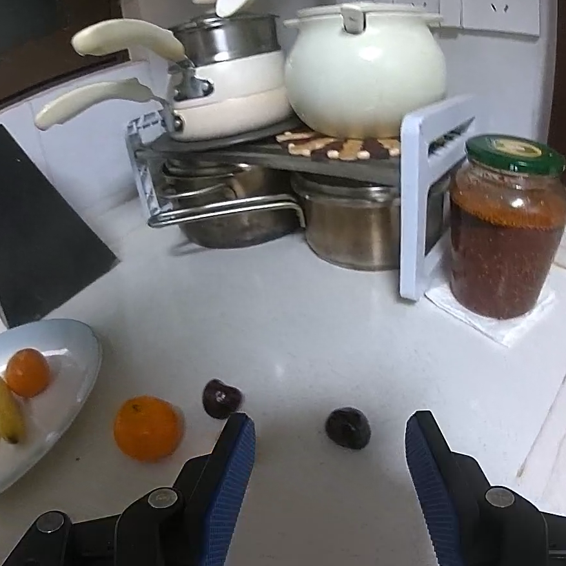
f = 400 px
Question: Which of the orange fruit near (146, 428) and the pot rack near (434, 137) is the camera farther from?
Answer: The pot rack is the more distant one.

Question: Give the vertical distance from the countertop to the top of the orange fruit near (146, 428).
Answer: It reaches 3.8 centimeters.

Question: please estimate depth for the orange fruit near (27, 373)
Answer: Its depth is about 27.7 centimeters.

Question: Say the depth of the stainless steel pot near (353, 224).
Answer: Looks like 37.5 centimeters.

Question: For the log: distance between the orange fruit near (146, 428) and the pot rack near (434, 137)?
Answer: They're about 28.7 centimeters apart.

